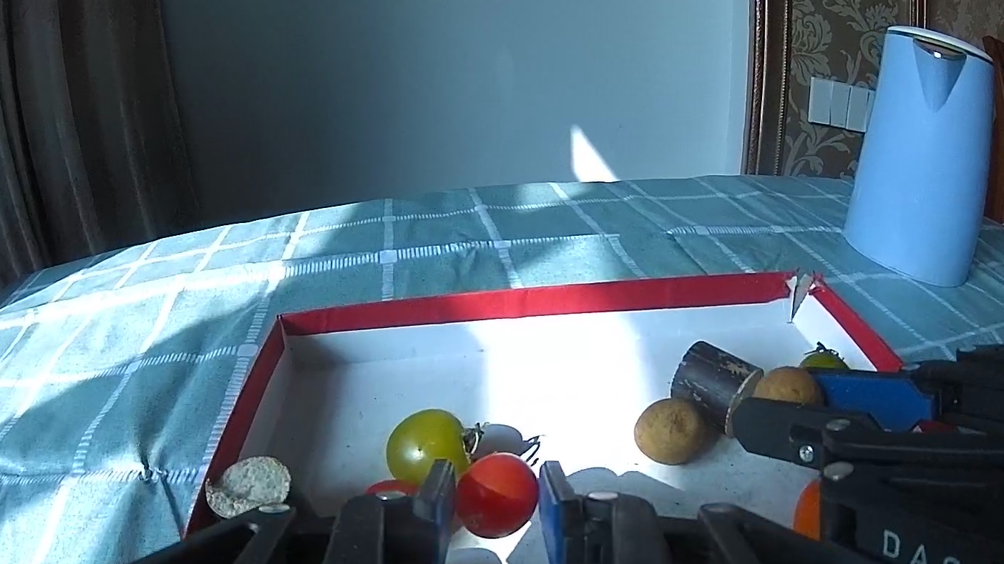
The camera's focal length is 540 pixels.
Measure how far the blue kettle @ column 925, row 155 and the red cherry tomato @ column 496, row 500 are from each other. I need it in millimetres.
Straight line: 469 millimetres.
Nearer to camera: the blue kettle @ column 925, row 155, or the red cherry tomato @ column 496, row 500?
The red cherry tomato, I think.
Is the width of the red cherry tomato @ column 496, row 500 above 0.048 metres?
no
